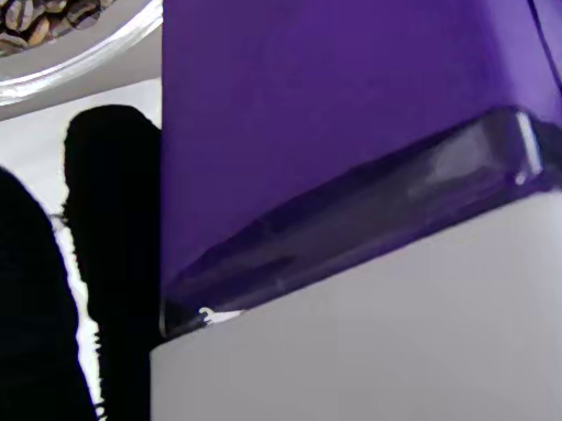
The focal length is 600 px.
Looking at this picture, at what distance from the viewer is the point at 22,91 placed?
0.633 feet

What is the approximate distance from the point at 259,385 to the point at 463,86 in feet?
0.127

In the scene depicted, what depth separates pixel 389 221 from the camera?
0.203ft

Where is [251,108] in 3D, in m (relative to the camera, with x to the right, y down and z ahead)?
(-0.004, -0.013, 0.080)

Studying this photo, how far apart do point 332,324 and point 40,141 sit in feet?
1.596

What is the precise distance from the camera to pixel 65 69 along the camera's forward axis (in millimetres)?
199

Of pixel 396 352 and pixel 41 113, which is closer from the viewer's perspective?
pixel 396 352

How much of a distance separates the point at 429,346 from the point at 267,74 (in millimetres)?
43

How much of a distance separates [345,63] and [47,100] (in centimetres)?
48.8

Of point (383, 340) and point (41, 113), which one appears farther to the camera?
point (41, 113)

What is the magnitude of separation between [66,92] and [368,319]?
0.513 meters

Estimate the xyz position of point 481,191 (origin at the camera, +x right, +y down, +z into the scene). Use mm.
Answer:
(19, -2, 58)

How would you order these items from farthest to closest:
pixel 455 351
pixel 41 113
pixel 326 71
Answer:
pixel 41 113
pixel 326 71
pixel 455 351

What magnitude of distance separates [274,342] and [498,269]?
0.025 m

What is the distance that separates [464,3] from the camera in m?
0.067

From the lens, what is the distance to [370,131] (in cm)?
6.7

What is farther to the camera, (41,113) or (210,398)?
(41,113)

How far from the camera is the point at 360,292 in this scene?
0.200 ft

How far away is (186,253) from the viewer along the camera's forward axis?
7.9 cm

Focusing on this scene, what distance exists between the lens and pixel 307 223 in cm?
6.8

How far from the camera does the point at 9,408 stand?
80mm

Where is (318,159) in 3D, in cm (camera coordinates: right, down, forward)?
(0.5, -0.6, 7.0)

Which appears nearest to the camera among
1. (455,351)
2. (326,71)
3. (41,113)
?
(455,351)
